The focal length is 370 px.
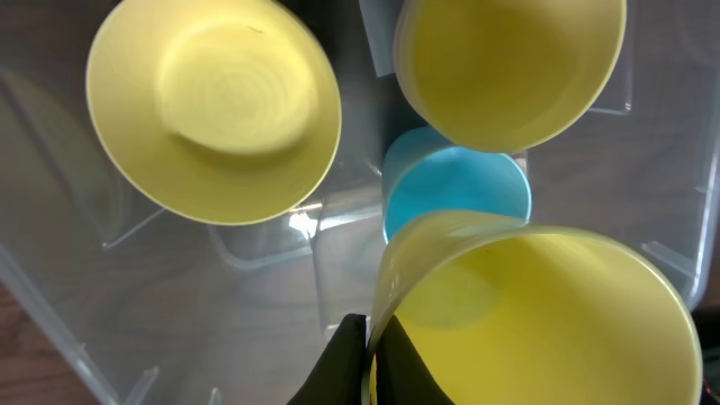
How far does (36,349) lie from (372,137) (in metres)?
0.339

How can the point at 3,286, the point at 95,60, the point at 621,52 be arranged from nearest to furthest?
the point at 95,60, the point at 621,52, the point at 3,286

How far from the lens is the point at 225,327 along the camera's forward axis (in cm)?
31.9

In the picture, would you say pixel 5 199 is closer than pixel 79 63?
No

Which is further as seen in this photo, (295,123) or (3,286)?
(3,286)

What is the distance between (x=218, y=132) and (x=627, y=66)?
0.284 m

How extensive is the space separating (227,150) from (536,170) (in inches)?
8.92

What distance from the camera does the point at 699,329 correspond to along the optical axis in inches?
14.75

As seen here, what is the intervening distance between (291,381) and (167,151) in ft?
0.821

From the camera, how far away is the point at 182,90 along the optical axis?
0.699 feet

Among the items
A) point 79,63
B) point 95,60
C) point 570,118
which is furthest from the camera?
point 79,63

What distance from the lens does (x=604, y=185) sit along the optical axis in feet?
0.968

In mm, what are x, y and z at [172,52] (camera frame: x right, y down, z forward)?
(-106, -84, 201)

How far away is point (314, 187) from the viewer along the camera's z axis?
0.198 m

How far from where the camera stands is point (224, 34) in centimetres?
20.2

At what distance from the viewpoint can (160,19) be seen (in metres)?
0.177

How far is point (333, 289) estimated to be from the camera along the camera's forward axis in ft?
1.023

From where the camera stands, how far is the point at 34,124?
0.237 m

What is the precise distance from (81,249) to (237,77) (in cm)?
18.9

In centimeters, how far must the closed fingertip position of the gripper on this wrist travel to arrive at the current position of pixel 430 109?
8.7

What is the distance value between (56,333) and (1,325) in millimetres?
39

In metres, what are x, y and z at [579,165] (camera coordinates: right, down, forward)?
(0.171, -0.029, 0.286)

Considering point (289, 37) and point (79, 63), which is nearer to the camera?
point (289, 37)

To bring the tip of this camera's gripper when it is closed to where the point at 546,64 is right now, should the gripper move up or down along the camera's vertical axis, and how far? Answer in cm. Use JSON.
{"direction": "up", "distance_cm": 9.0}

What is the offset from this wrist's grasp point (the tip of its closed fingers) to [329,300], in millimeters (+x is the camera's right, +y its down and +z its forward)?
(-29, 51, 221)

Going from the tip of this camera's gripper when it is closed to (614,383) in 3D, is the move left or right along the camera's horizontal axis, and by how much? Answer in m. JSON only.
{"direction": "right", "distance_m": 0.080}

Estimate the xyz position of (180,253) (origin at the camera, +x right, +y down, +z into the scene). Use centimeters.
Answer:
(-14.3, 4.0, 28.5)
